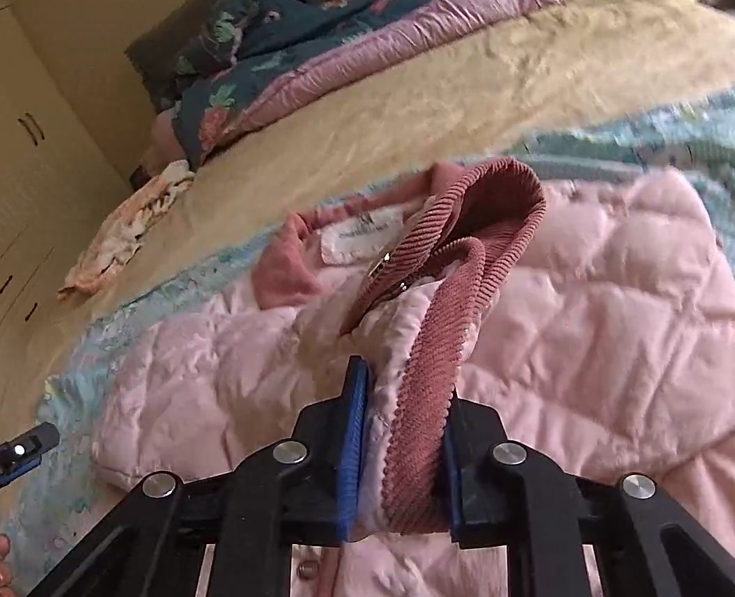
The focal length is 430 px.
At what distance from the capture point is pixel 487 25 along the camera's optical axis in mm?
869

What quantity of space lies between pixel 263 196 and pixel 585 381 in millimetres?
648

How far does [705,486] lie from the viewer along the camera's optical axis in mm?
132

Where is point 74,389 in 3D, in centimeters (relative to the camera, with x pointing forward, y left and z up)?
(56.5, 47.8, -15.6)

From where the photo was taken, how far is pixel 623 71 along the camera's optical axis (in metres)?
0.460

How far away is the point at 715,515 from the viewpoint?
119 mm

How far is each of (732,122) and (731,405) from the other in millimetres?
341

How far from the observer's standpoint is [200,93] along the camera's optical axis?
1.213 metres

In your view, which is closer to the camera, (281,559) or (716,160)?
(281,559)

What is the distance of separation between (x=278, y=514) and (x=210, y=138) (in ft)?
4.307

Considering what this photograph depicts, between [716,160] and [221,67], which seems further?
[221,67]

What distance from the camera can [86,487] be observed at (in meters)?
0.396

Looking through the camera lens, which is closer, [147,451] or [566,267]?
[566,267]

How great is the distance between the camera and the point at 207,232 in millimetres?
749

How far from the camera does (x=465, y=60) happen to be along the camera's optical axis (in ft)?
2.485

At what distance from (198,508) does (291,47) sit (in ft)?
4.315

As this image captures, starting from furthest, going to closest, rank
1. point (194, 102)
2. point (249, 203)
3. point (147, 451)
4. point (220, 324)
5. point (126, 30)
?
point (126, 30) → point (194, 102) → point (249, 203) → point (220, 324) → point (147, 451)

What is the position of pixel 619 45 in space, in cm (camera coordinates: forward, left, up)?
(51.3, -40.5, 40.5)

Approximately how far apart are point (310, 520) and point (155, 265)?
2.779 feet

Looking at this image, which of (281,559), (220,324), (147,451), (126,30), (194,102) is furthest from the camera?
(126,30)

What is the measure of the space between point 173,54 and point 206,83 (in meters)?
0.740

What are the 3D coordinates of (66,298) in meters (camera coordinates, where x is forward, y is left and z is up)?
(1.050, 0.903, -0.020)

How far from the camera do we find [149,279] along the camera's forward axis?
737 mm
